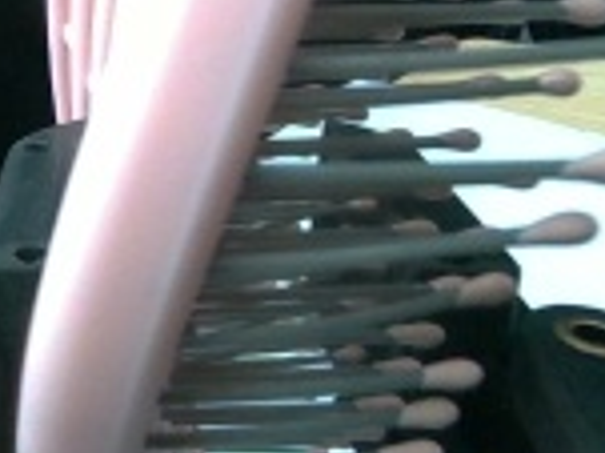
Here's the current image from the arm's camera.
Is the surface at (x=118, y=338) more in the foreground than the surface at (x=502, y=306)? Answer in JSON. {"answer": true}
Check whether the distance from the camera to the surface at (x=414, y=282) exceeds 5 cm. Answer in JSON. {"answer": true}
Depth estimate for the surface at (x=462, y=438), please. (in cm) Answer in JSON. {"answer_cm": 8}
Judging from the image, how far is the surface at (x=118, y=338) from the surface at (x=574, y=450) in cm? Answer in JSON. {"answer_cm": 3}
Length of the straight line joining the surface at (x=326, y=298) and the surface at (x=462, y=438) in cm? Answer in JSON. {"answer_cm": 2}
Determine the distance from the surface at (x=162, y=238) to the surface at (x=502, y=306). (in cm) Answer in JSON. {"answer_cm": 4}
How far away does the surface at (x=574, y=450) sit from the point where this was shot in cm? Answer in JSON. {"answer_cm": 7}
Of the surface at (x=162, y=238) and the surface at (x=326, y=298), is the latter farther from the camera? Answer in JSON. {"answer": true}
